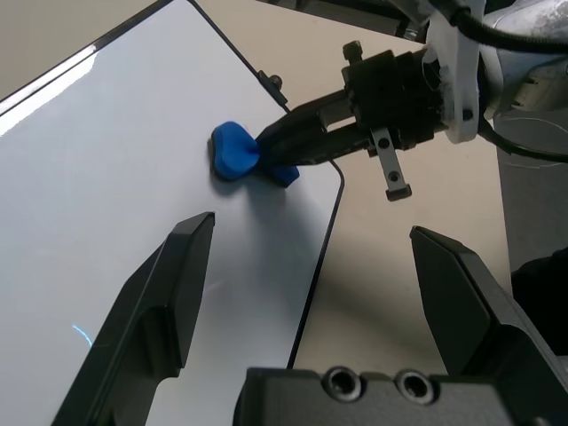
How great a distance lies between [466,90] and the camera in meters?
0.194

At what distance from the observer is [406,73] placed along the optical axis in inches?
8.43

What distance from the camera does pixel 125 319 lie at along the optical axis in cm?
7.3

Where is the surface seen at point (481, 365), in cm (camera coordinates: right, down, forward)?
(4.9, 3.7, 8.5)

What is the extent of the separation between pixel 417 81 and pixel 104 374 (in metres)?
0.219

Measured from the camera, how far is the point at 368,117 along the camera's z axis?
22.5cm

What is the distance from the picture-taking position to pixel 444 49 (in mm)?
194

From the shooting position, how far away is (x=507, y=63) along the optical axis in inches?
7.74

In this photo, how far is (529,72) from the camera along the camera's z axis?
0.644 ft

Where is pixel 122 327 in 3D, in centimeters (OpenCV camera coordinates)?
(-3.3, 2.3, 7.1)

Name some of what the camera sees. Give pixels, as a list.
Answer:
- eraser (236, 150)

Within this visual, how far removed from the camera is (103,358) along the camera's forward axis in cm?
6.5
